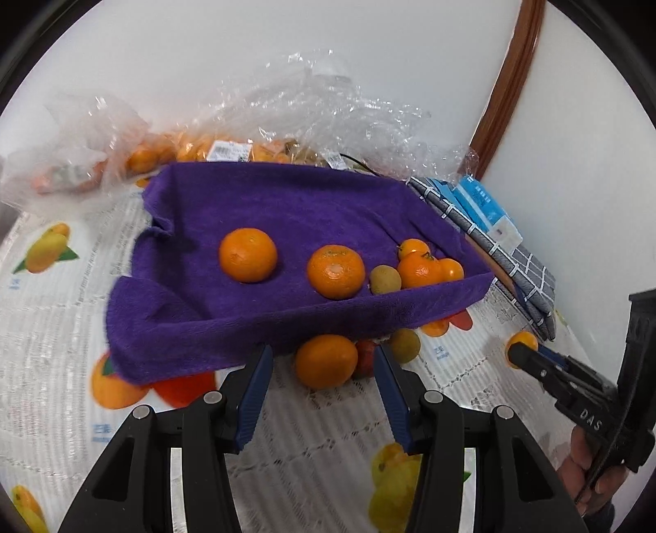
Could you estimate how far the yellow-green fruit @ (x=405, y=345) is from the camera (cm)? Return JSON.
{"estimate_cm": 16.1}

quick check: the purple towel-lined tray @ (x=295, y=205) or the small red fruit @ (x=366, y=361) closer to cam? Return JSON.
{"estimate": "small red fruit"}

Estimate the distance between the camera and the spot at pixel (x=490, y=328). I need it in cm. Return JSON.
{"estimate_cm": 23.4}

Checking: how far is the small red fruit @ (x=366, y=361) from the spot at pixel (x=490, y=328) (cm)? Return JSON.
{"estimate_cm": 18.4}

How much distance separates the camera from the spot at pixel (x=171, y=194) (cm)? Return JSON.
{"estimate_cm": 18.6}

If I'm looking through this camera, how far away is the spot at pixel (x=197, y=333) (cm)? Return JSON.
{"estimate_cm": 10.4}

